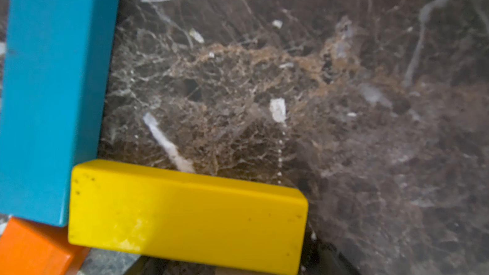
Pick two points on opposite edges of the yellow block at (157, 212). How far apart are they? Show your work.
Actual size: about 8.9 cm
Endpoints: (70, 199), (303, 234)
Size in pixels = sqrt((303 - 70)^2 + (234 - 199)^2) = 236 px
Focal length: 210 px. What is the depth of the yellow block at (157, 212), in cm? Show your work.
Depth = focal length * actual size / size in pixels = 210 * 8.9 / 236 = 7.9 cm
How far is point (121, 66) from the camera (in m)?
0.089
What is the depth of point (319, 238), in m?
0.097
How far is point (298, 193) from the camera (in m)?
0.083
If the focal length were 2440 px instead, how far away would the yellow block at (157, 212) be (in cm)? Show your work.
Depth = focal length * actual size / size in pixels = 2440 * 8.9 / 236 = 92.0 cm
